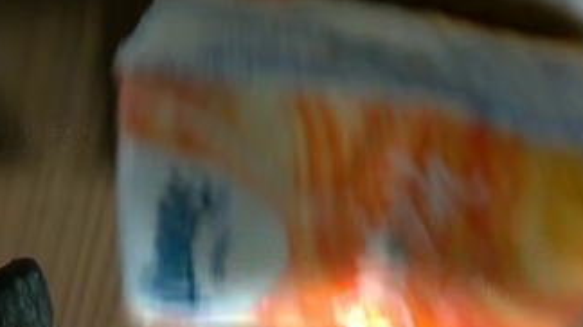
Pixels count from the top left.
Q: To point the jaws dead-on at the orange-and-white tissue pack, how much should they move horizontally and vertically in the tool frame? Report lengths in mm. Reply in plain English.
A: Just 10 millimetres to the right and 27 millimetres up.
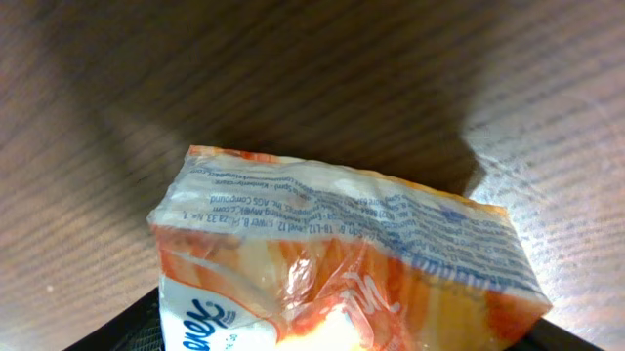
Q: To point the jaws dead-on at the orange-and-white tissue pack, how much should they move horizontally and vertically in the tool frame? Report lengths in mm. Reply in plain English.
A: Just 4 millimetres to the right and 32 millimetres up.
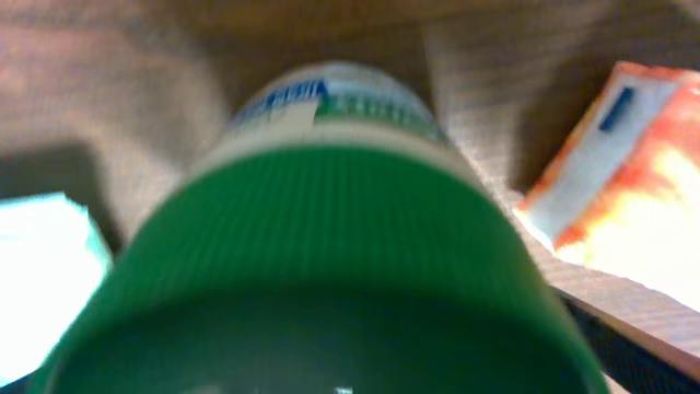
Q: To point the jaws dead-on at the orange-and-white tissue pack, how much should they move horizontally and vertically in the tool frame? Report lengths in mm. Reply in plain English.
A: Just 67 millimetres to the right and 31 millimetres up.
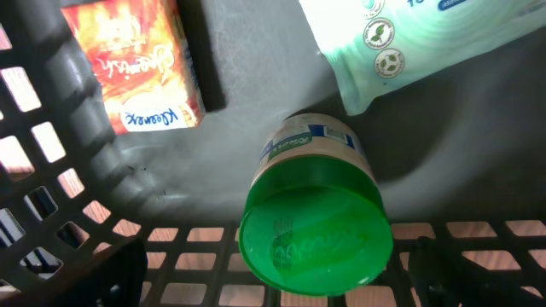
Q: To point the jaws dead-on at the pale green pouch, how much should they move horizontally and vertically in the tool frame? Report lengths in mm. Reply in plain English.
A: Just 57 millimetres to the right and 62 millimetres up.
